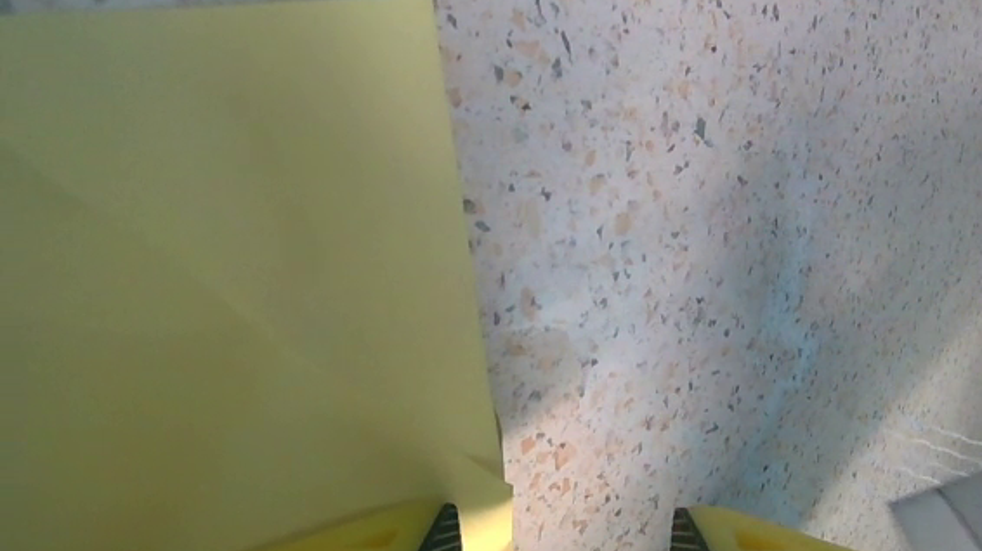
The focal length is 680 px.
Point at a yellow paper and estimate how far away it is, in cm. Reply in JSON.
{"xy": [245, 363], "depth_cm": 7.0}
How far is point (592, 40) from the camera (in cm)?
10.2
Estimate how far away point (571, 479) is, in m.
0.12
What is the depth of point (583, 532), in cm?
12.5
